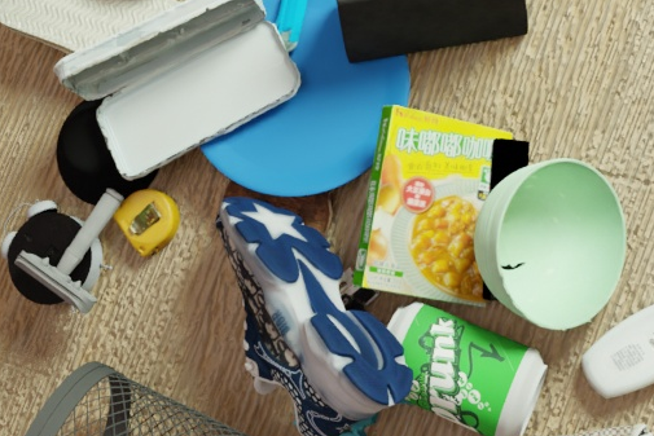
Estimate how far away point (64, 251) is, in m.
1.163
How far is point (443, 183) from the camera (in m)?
1.083
